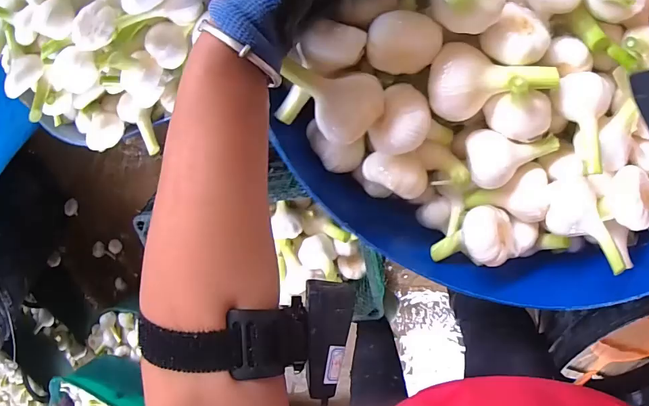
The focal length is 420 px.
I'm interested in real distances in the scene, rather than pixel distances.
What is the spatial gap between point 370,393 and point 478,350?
26.2 cm

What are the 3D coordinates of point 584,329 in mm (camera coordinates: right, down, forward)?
(351, 170, 467)

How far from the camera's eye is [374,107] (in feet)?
0.969

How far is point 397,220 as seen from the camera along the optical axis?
396 millimetres

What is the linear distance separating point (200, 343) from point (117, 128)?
43.6 cm

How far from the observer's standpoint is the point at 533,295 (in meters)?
0.365

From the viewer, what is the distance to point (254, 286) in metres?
0.215

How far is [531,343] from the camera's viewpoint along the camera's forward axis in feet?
1.467

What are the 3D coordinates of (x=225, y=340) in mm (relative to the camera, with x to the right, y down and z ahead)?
(-53, 66, 198)

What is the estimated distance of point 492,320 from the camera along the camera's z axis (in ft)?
1.731

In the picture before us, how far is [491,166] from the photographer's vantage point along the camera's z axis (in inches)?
12.41

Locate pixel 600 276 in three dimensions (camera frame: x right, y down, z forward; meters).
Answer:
(0.288, 0.072, 0.363)

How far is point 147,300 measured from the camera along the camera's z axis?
0.204 m

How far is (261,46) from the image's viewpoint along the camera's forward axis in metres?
0.218

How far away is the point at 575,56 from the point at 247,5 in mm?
256
